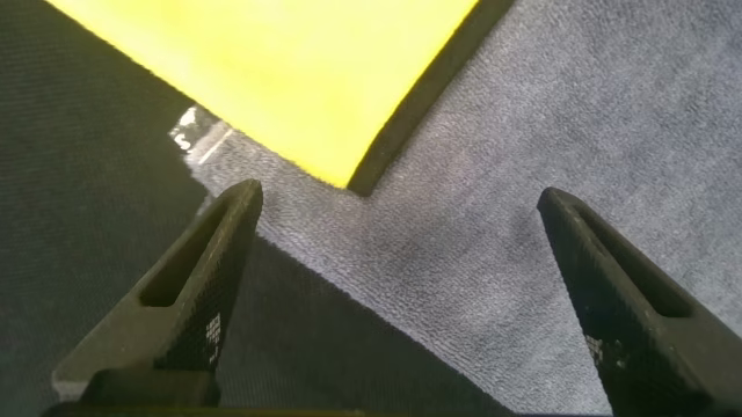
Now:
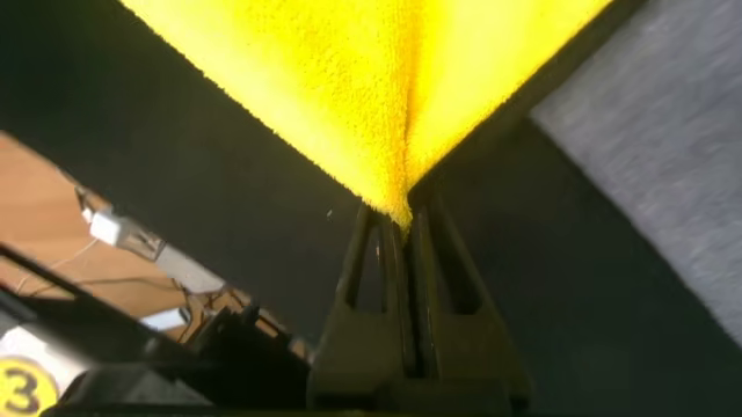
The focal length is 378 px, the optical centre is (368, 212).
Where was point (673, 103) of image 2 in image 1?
[443, 241]
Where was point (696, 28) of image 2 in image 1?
[444, 173]
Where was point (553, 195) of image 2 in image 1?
[355, 337]
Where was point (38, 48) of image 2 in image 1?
out of view
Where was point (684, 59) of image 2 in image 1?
[442, 201]
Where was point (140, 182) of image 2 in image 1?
out of view
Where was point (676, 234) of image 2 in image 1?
[479, 359]
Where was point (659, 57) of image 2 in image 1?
[419, 200]
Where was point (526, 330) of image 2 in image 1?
out of view
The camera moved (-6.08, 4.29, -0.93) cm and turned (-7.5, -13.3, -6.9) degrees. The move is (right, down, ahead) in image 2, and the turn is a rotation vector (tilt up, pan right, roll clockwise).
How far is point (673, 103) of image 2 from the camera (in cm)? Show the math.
Match in image 1: (443, 241)
Lens distortion: small
Corrected for the turn = (443, 241) rotated by (7.5, 13.3, 6.9) degrees = (539, 207)
Parallax in x = 539 - 673 = -134 px
Pixels from centre = 539 - 368 = 171 px
Depth = (focal length * move right - pixels from centre * move ahead) / parallax = (378 * (-6.08) - 171 * (-0.93)) / (-134) = (-2298.24 - (-159.03)) / (-134) = -2139.21 / (-134) = 16.0 cm
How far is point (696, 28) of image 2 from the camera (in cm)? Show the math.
Match in image 1: (444, 173)
Lens distortion: small
Corrected for the turn = (444, 173) rotated by (7.5, 13.3, 6.9) degrees = (552, 133)
Parallax in x = 552 - 696 = -144 px
Pixels from centre = 552 - 368 = 184 px
Depth = (focal length * move right - pixels from centre * move ahead) / parallax = (378 * (-6.08) - 184 * (-0.93)) / (-144) = (-2298.24 - (-171.12)) / (-144) = -2127.12 / (-144) = 14.8 cm
